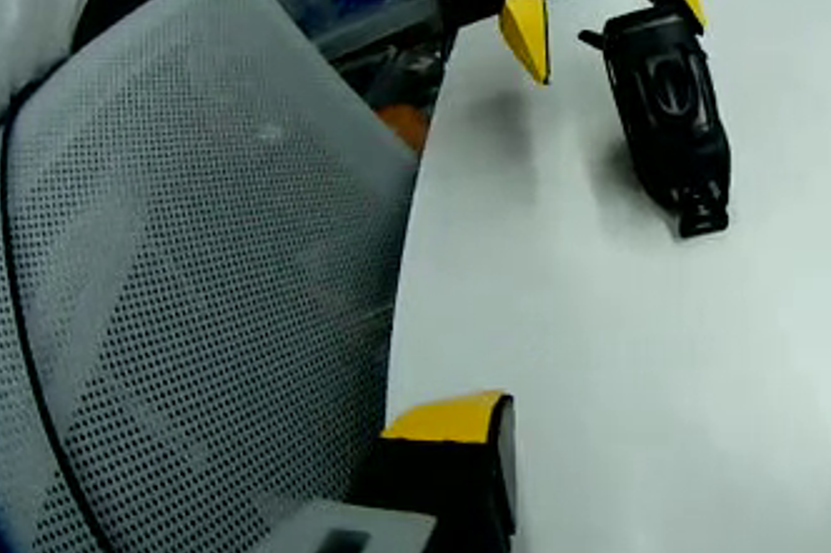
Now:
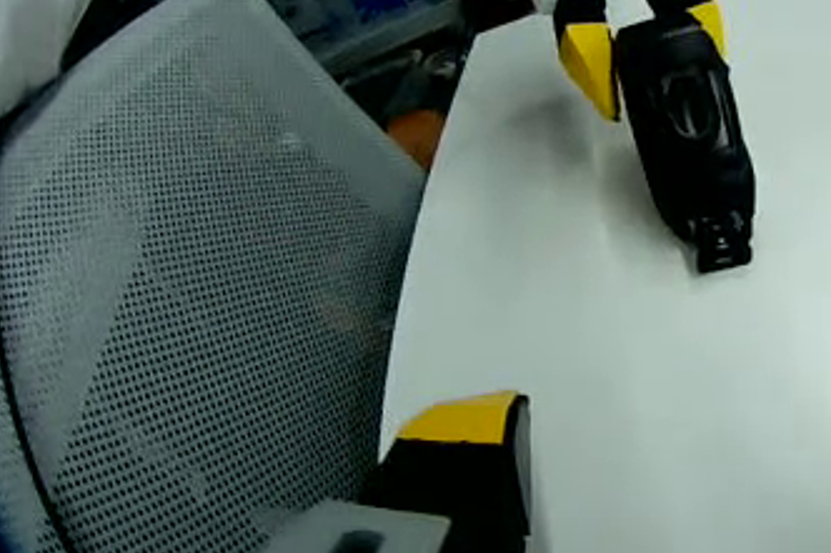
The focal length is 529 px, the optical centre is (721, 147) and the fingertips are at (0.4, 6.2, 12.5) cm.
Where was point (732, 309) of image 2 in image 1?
[712, 270]
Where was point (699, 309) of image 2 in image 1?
[682, 270]
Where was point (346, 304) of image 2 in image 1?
[344, 285]
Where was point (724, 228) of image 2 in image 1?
[704, 197]
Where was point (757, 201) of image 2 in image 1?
[732, 172]
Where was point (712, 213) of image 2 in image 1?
[692, 184]
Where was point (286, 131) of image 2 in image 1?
[288, 116]
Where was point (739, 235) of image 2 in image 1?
[717, 203]
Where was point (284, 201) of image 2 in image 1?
[281, 187]
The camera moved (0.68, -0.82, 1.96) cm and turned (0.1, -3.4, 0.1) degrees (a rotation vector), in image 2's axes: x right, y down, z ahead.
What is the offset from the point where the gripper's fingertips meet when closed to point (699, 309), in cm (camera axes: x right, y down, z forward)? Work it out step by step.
Same point in image 1: (682, 270)
Lens distortion: too large to triangulate
Depth by eye: about 20.6 cm
Right of the camera: about -0.9 cm
Down from the camera: about 6.5 cm
From the fingertips = (right, down, depth) - fingertips = (-0.9, 6.5, 20.6) - (0.4, 6.2, 12.5) = (-1.3, 0.3, 8.1) cm
Would closing now pinch that exact spot? no
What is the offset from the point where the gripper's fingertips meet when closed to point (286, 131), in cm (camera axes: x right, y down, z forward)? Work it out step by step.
Same point in image 1: (288, 116)
Lens distortion: significant, but it mostly cancels in the depth
Corrected for the turn = (288, 116) rotated by (-0.1, 3.4, -0.1) degrees = (338, 119)
Shift in x = 338 - 286 = 52 px
Pixels from centre = 338 - 721 = -383 px
Depth = (focal length * move right - pixels from centre * move ahead) / shift = (529 * 0.68 - (-383) * 1.96) / 52 = (359.72 - (-750.68)) / 52 = 1110.4 / 52 = 21.4 cm
Right of the camera: about -23.5 cm
Down from the camera: about -0.9 cm
From the fingertips = (right, down, depth) - fingertips = (-23.5, -0.9, 21.4) - (0.4, 6.2, 12.5) = (-23.9, -7.1, 8.9) cm
Would closing now pinch that exact spot? no
